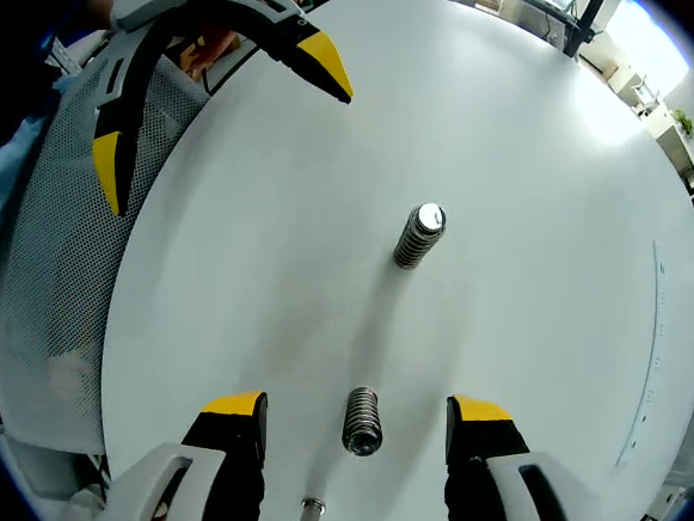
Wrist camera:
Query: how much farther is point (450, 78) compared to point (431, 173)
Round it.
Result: 3 cm
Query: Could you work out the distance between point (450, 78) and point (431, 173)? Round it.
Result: 14 cm
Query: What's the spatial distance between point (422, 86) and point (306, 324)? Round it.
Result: 23 cm
